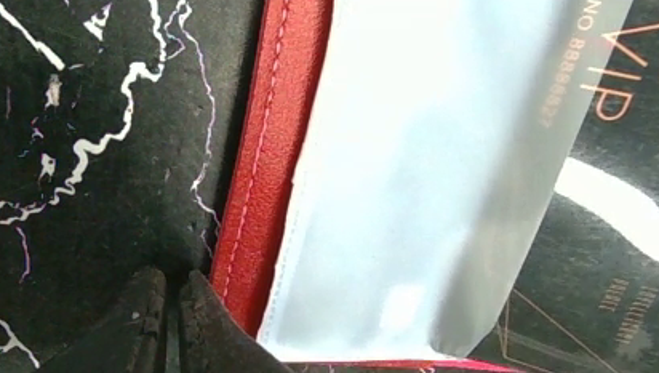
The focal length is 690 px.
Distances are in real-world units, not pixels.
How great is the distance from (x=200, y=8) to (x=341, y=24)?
0.084 ft

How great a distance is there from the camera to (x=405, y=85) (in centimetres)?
13.6

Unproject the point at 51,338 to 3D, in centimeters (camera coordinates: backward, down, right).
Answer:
(-14.4, 3.4, -6.1)

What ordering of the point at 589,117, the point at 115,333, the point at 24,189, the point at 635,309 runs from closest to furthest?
1. the point at 115,333
2. the point at 24,189
3. the point at 589,117
4. the point at 635,309

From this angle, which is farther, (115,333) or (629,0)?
(629,0)

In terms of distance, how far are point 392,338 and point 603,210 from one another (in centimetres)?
5.1

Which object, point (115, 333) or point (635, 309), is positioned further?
point (635, 309)

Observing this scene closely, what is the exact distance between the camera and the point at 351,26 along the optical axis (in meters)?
0.129

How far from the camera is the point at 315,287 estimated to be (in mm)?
150

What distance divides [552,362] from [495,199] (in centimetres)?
4.9

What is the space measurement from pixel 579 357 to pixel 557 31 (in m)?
0.080

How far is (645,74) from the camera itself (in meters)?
0.148

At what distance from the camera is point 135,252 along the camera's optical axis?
140 mm

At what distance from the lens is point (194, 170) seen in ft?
0.447

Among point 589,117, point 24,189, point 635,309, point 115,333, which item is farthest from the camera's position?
point 635,309

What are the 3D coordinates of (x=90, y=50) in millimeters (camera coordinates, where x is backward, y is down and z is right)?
(-120, -25, -43)

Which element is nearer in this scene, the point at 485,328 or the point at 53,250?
the point at 53,250

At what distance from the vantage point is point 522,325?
168 millimetres

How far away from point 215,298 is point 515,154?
0.068 metres

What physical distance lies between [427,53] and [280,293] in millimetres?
57

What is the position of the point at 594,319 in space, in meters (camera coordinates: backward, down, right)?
(-0.171, 0.030, 0.058)

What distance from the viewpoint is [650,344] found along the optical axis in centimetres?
18.0

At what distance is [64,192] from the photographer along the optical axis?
130mm
